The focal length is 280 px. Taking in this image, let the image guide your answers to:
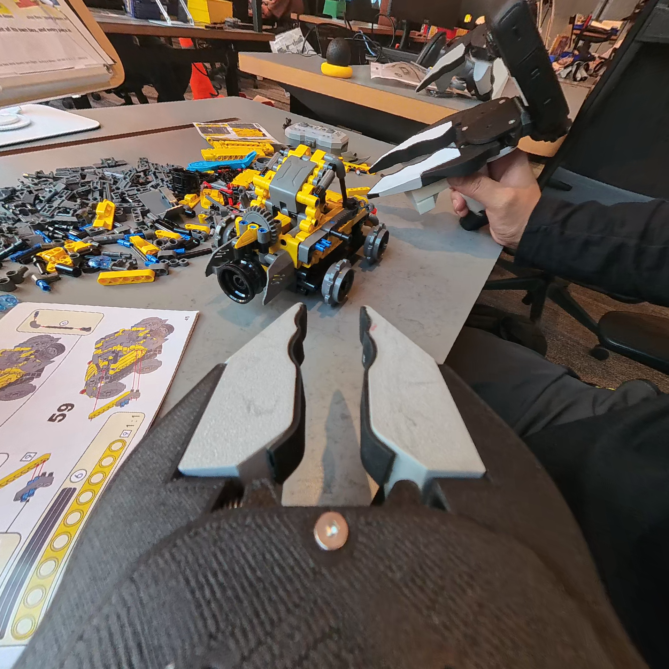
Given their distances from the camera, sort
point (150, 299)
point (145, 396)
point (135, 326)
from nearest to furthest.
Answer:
point (145, 396) → point (135, 326) → point (150, 299)

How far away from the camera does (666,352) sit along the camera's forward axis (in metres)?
0.310

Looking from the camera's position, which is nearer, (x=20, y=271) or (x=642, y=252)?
(x=20, y=271)

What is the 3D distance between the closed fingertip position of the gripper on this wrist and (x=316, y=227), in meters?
0.098

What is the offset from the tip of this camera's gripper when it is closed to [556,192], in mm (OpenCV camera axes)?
(718, -444, 756)

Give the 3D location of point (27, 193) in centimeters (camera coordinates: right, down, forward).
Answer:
(-30.6, -14.1, 27.9)

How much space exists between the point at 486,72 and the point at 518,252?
1.545 feet

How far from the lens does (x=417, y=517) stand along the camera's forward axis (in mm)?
51

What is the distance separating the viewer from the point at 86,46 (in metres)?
0.413

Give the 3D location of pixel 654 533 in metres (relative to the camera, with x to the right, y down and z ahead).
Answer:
(0.161, 0.100, 0.141)

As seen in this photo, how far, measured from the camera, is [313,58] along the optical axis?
79.5cm

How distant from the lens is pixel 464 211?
0.355 metres

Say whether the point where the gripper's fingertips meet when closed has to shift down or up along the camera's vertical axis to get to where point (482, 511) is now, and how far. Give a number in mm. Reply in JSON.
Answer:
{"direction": "down", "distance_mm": 50}

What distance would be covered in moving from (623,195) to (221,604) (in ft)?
4.069

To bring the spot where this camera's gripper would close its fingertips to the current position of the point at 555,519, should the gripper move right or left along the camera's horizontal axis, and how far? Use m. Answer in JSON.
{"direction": "right", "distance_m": 0.044}

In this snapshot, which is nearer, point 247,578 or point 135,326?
point 247,578

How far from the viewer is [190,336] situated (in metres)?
0.206

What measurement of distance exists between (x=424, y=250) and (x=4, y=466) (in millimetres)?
361

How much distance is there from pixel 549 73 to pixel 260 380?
1.124 ft

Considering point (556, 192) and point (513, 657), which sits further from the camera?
point (556, 192)

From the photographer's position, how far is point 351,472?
157mm

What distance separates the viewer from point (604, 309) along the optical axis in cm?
141.8

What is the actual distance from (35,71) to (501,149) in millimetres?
556

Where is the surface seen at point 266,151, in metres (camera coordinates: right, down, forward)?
(-0.110, -0.294, 0.451)

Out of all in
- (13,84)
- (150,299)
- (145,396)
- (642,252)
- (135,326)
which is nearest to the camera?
(145,396)

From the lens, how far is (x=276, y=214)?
9.22 inches

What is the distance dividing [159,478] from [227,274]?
0.171 m
